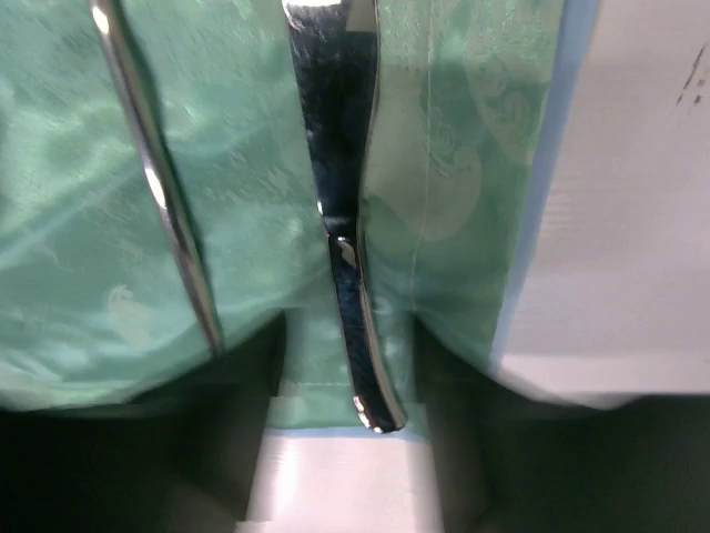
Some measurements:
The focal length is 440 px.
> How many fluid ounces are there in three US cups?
Three US cups hold 24 US fluid ounces.
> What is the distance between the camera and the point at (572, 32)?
Roughly 4.0 in
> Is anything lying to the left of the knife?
Yes, a thin, shiny rod-like handle lies to the left of the knife.
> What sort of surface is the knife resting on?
A shiny green mat with blue edging
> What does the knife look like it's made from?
Shiny metal
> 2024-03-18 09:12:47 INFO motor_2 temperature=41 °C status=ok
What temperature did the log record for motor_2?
41 °C
